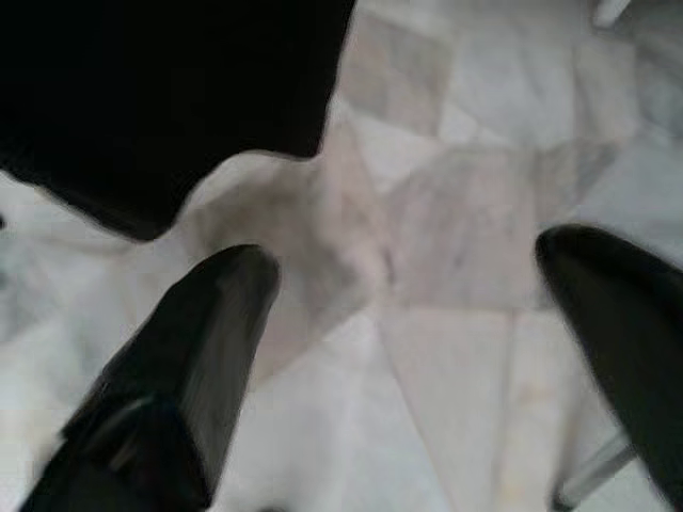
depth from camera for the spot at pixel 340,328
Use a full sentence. The spot at pixel 340,328 lies at roughly 65.5 cm from the camera.
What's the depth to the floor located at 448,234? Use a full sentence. The range from the camera to the floor located at 448,234 is 74.0 cm.
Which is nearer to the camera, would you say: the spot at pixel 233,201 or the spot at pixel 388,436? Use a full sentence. Depth-wise, of the spot at pixel 233,201 and the spot at pixel 388,436, the nearer is the spot at pixel 388,436.
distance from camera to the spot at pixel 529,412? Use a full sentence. Looking through the camera, the spot at pixel 529,412 is about 63.3 cm away.
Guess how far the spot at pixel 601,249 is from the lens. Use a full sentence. The estimated depth of the spot at pixel 601,249 from the camera is 8.4 cm.
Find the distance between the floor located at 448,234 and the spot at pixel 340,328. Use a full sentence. The distance from the floor located at 448,234 to the spot at pixel 340,328 is 25.1 cm.
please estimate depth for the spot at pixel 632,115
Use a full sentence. The spot at pixel 632,115 appears at a camera distance of 83.0 cm.
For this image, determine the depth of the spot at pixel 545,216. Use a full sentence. The spot at pixel 545,216 has a depth from the camera of 76.8 cm.
